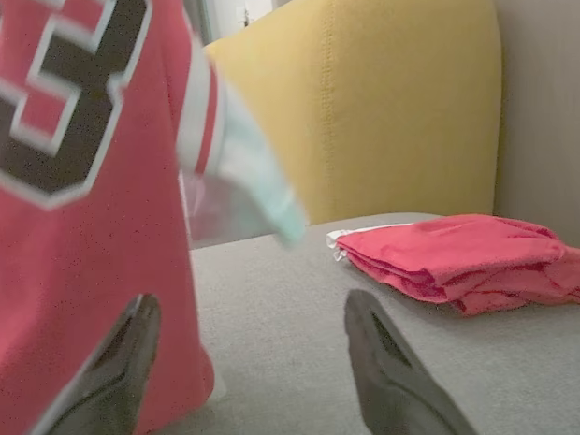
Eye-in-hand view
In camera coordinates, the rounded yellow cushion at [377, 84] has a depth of 68.0 cm.
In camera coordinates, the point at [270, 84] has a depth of 88.7 cm.
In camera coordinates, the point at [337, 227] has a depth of 59.4 cm.
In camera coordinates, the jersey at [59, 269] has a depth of 17.7 cm.
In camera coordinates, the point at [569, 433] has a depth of 24.6 cm.
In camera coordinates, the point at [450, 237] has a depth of 37.6 cm.
